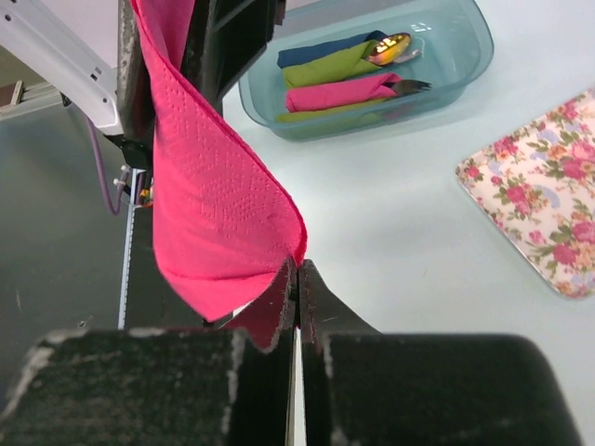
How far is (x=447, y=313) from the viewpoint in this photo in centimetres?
42.8

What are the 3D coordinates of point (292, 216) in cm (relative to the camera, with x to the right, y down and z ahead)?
(-0.3, -0.3, 12.8)

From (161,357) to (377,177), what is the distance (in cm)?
51.4

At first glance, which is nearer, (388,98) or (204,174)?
(204,174)

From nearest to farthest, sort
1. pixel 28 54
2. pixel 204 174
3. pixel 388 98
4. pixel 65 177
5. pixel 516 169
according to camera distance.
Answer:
pixel 204 174 < pixel 28 54 < pixel 516 169 < pixel 388 98 < pixel 65 177

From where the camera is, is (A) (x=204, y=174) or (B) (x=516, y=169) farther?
(B) (x=516, y=169)

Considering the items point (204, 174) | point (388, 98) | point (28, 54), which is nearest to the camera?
point (204, 174)

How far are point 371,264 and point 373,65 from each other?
0.335 m

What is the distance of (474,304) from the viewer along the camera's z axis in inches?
16.79

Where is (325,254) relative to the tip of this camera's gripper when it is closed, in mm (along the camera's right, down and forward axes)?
(34, 22, 343)

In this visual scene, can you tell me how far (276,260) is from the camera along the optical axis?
143mm

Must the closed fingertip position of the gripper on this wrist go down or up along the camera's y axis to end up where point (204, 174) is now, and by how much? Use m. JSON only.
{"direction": "up", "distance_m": 0.034}

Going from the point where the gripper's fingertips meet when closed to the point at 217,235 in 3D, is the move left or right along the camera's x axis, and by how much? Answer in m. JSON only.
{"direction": "left", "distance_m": 0.032}

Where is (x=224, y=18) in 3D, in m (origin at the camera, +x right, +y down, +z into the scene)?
(-0.031, -0.083, 0.145)

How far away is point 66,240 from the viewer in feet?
1.954

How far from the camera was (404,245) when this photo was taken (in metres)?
0.474

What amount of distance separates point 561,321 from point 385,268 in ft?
0.657

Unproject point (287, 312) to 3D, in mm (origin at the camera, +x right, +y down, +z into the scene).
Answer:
(-4, 22, 92)

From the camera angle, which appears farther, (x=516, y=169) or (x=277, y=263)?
(x=516, y=169)

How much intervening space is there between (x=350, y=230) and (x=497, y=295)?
194 millimetres

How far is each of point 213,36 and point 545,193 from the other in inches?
18.68

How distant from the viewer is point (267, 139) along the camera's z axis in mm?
598

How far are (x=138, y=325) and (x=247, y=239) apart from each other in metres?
0.438

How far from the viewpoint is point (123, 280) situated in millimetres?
539

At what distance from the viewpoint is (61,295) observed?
55.2 centimetres

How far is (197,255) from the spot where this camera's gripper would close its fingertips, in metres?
0.043

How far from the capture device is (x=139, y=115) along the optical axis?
0.355ft
